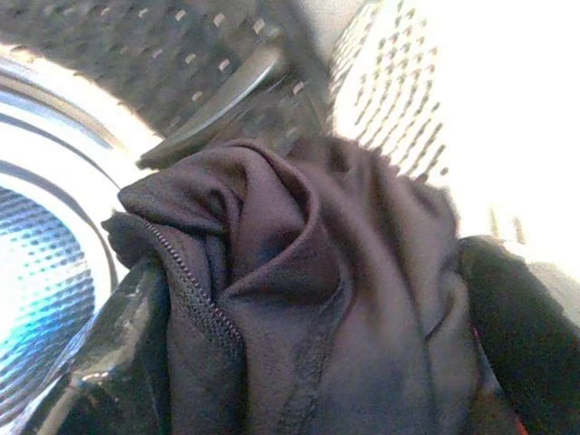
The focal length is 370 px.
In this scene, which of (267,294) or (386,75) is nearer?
(267,294)

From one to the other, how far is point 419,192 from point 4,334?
0.55 metres

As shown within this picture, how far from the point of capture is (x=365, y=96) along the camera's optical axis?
0.611 ft

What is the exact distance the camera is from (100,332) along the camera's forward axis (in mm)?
61

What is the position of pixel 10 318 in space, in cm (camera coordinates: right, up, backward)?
(-35.8, -12.8, -45.9)

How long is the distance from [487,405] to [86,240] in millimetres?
537

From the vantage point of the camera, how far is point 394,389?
0.225ft

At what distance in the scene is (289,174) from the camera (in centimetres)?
8.2

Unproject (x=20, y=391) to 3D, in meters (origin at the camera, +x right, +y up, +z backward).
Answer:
(-0.329, -0.209, -0.437)

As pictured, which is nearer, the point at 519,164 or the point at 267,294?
the point at 267,294

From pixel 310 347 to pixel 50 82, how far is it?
1.627ft

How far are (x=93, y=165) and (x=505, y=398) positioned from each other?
1.792 ft

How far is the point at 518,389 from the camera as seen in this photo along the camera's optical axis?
73mm

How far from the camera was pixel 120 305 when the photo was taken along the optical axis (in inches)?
2.60

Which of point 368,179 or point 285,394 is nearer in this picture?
point 285,394

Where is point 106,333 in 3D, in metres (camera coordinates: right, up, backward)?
(-0.031, -0.019, -0.061)

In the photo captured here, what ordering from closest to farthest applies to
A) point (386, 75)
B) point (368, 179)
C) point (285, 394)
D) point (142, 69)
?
1. point (285, 394)
2. point (368, 179)
3. point (386, 75)
4. point (142, 69)

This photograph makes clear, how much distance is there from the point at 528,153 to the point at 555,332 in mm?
63

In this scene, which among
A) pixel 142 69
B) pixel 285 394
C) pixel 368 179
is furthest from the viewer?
pixel 142 69

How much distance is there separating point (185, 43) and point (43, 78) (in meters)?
0.20

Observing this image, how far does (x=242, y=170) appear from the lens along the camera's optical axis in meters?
0.08

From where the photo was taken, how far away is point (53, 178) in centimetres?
48.6

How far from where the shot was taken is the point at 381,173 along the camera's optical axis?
0.10 m
